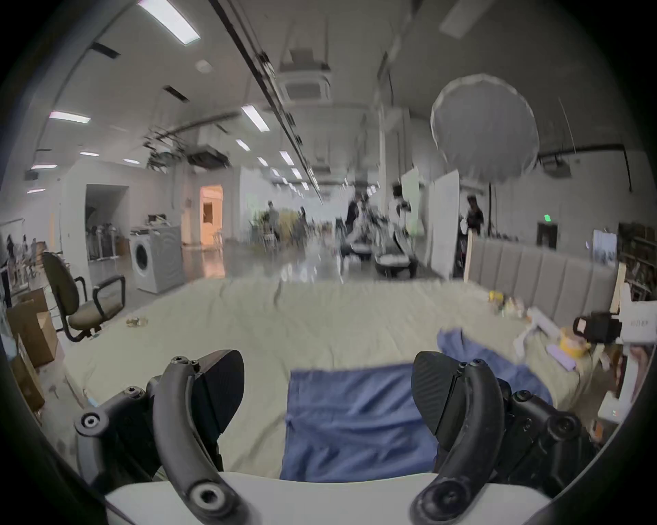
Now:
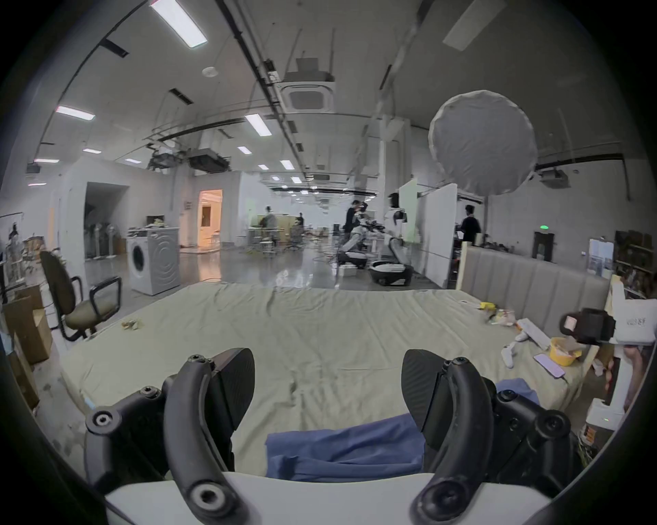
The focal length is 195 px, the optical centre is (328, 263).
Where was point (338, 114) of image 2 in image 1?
[339, 108]
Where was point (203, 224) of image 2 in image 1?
[205, 221]
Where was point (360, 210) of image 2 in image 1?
[362, 202]
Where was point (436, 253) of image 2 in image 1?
[440, 244]
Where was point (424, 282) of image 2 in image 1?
[430, 274]
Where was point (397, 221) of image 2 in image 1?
[401, 212]
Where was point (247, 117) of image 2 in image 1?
[244, 110]
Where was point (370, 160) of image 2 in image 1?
[370, 151]
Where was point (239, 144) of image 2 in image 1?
[237, 139]
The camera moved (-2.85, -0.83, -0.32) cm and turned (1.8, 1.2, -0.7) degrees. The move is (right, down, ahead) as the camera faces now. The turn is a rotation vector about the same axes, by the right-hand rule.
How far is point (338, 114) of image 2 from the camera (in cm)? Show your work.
In image 1: (339, 108)
Lens distortion: too large to triangulate
Depth by eye ≈ 552.2 cm
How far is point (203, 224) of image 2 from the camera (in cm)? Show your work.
In image 1: (205, 221)
Lens distortion: too large to triangulate
Depth by eye ≈ 643.6 cm
